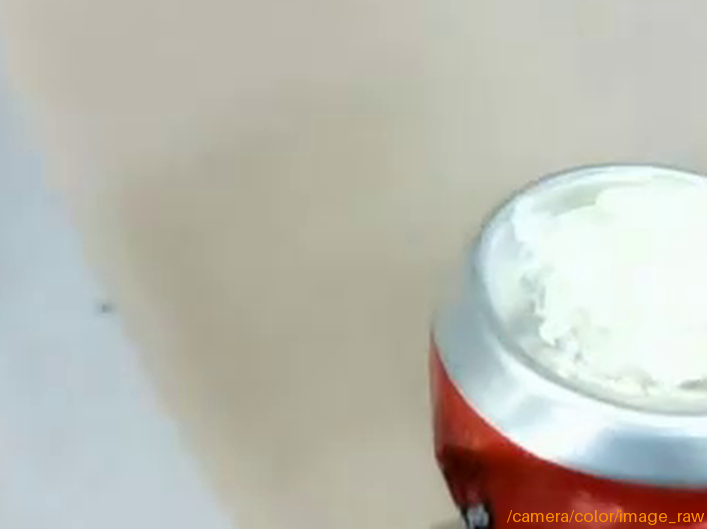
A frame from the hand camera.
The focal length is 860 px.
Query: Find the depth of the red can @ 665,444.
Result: The red can @ 665,444 sits about 3.3 inches away.
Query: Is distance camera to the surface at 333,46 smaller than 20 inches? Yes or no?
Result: Yes.
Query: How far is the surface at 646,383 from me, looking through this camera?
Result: Looks like 3.4 inches.
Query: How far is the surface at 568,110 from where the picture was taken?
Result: 12.6 inches, roughly.
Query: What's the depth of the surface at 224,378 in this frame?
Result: Approximately 14.0 inches.
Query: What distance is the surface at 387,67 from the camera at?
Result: Roughly 12.6 inches.
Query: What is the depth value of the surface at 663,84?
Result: The camera is 12.5 inches from the surface at 663,84.
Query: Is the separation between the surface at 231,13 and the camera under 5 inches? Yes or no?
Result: No.
